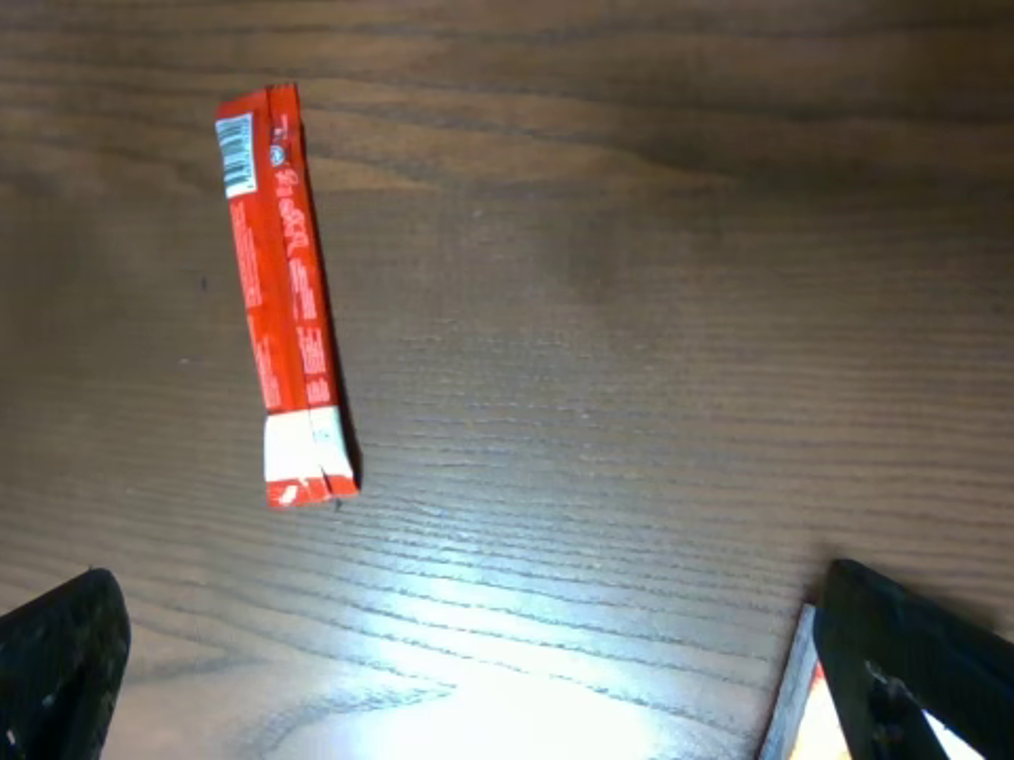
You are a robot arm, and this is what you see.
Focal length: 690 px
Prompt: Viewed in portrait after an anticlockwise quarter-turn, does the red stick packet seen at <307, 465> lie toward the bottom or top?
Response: Bottom

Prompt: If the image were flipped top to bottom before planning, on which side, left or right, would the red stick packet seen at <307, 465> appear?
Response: Left

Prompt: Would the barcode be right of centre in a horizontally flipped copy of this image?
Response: Yes

